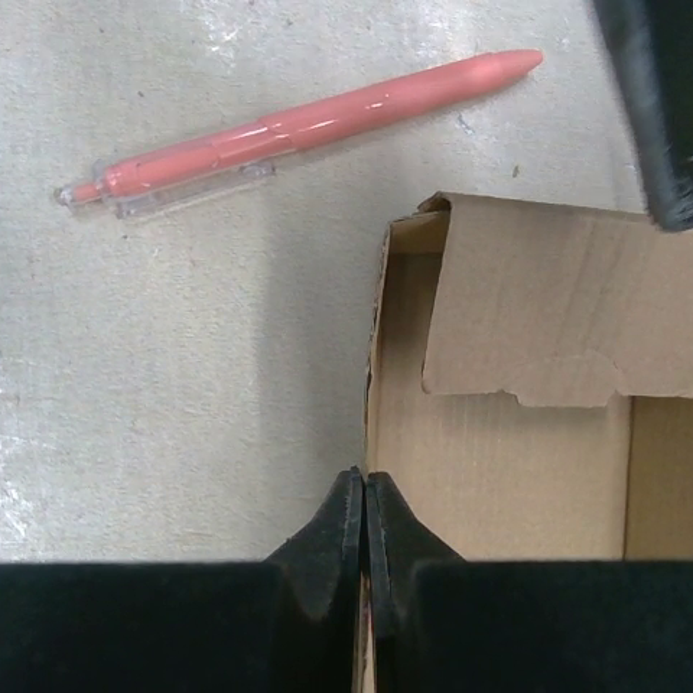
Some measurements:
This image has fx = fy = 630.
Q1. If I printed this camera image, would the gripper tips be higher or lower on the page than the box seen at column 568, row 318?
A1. lower

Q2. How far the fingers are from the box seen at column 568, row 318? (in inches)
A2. 2.6 inches

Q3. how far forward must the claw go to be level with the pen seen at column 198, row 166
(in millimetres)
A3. 78 millimetres

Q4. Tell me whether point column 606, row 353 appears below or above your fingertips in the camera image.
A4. above

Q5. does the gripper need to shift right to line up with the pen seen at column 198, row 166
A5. no

